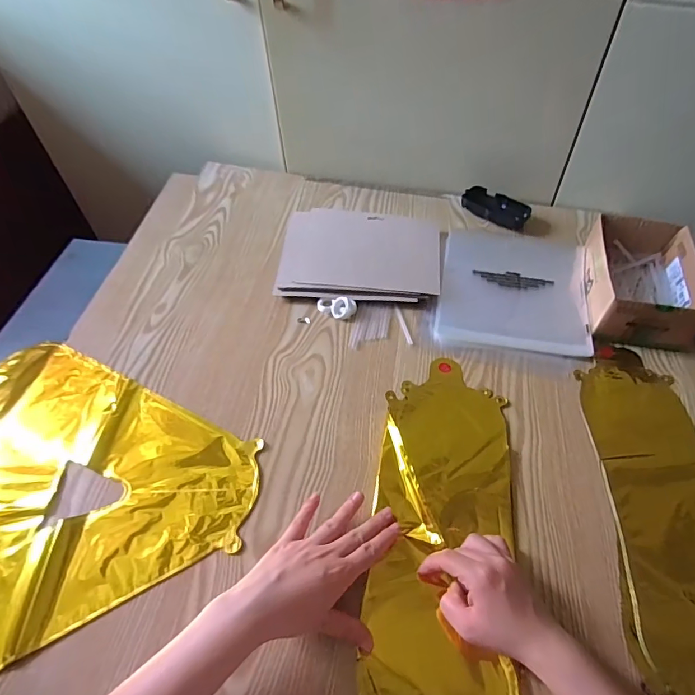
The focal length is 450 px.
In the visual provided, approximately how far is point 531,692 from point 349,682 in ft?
0.50

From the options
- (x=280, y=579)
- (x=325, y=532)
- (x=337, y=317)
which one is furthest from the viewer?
(x=337, y=317)

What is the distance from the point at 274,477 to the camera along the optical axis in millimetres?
458

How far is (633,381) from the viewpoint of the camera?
20.23 inches

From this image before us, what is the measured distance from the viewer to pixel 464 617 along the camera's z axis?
32.8cm

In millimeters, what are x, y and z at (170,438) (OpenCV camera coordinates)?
(-186, 100, 493)

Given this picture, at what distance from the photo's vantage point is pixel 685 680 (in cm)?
30.9

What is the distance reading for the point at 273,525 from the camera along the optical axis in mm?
426

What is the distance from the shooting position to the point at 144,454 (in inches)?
19.01

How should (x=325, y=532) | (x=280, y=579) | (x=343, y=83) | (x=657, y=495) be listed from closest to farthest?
(x=280, y=579)
(x=325, y=532)
(x=657, y=495)
(x=343, y=83)

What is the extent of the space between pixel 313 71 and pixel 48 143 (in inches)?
22.60

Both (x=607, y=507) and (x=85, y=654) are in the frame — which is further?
(x=607, y=507)

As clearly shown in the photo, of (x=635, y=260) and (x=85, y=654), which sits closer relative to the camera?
(x=85, y=654)

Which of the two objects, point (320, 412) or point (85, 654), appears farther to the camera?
point (320, 412)

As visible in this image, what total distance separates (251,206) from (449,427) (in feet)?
1.68

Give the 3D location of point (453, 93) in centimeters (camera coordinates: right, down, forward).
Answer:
(16.7, -37.7, 72.9)

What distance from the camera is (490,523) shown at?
0.41 metres

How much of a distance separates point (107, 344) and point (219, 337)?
5.14 inches

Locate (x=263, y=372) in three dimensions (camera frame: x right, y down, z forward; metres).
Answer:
(-0.097, 0.033, 0.554)

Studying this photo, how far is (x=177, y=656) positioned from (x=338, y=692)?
0.13 meters

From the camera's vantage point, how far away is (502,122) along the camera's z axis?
2.414ft

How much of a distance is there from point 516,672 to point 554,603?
0.240ft

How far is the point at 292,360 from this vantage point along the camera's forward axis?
564mm
